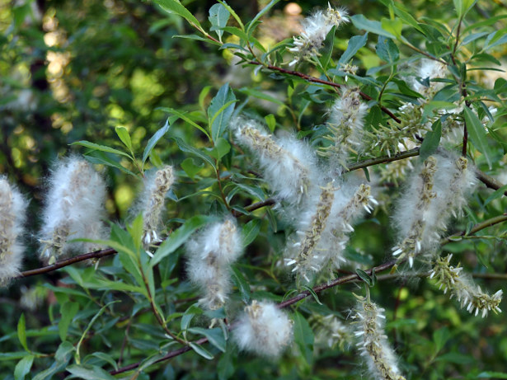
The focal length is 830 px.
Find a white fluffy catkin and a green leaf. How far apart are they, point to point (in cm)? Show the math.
White fluffy catkin: pixel (431, 204), depth ≈ 38.7 cm
Green leaf: pixel (221, 112), depth ≈ 40.8 cm
Difference in the image plane ≈ 11.1 cm
Depth difference = 40.8 - 38.7 = 2.1 cm
Total distance = √(difference in the image plane² + depth difference²) = √(11.1² + 2.1²) = 11.3 cm
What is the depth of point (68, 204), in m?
0.40
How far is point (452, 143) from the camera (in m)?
0.41
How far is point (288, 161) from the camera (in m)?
0.39
